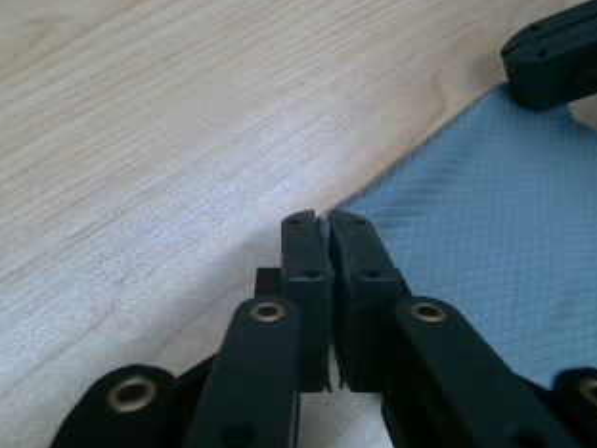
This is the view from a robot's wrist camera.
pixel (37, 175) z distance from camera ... 11.1 cm.
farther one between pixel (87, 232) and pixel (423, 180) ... Pixel (423, 180).
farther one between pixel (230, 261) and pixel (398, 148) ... Pixel (398, 148).
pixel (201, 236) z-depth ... 11.3 cm.
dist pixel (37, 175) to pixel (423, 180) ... 11.3 cm.
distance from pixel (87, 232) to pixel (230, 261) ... 3.8 cm.
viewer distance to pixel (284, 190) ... 12.4 cm.
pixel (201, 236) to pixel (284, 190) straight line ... 2.8 cm.
